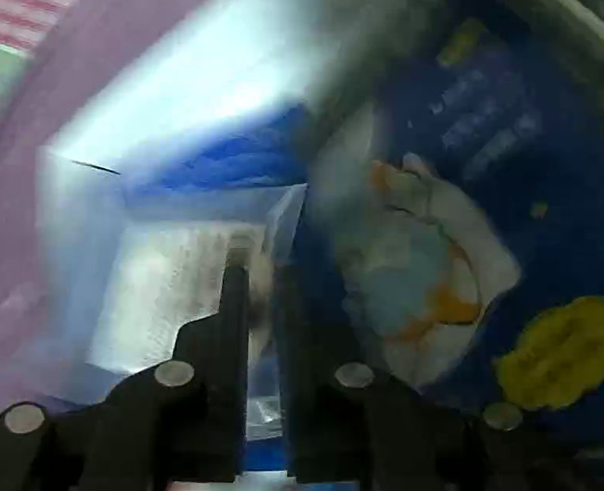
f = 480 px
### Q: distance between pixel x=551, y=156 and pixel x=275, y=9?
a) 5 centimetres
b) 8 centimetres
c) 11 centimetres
c

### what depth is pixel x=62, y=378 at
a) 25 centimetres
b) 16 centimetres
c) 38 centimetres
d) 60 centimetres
a

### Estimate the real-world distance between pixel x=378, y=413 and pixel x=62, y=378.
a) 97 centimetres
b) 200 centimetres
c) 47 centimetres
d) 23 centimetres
d

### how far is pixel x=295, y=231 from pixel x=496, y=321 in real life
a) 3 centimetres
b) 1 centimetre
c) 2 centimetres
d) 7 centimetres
d

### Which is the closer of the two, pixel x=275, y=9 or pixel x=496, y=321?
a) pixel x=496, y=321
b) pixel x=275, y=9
a

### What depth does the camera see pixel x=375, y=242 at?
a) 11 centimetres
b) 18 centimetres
a

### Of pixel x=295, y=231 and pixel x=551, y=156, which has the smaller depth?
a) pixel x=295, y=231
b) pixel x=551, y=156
b

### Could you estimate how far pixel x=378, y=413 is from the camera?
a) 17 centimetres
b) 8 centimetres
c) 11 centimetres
b

